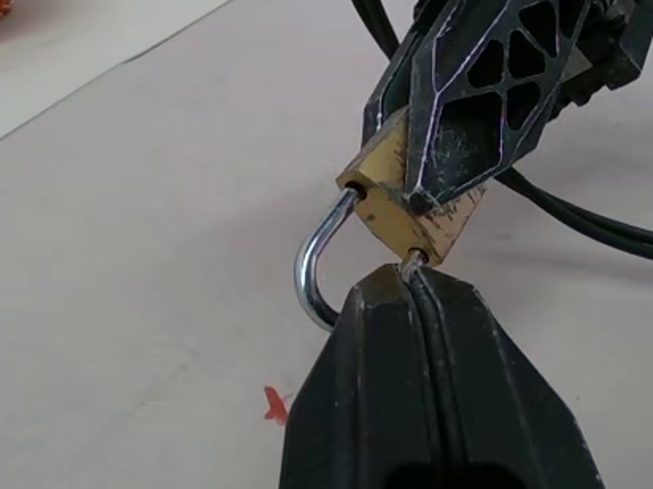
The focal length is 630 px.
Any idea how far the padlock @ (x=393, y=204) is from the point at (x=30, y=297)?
roughly 0.168 m
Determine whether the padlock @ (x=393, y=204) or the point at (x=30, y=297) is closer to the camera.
The padlock @ (x=393, y=204) is nearer the lens.
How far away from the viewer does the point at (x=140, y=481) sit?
It's 0.165 m away.
